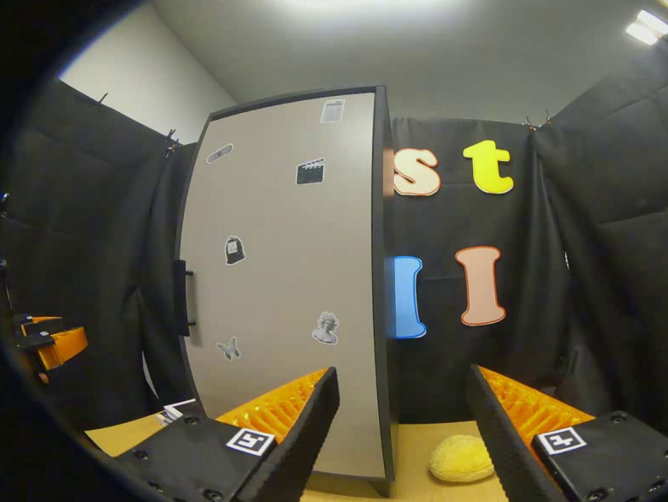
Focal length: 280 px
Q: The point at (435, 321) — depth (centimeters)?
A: It's about 73.6 centimeters away.
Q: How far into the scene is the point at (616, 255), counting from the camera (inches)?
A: The camera is 15.4 inches from the point at (616, 255).
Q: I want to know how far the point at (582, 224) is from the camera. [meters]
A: Around 0.524 meters.
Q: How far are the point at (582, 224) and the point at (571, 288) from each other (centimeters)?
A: Estimated: 22.5 centimeters.
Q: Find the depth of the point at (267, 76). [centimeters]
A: It's 199.6 centimeters away.
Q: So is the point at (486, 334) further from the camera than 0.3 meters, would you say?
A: Yes
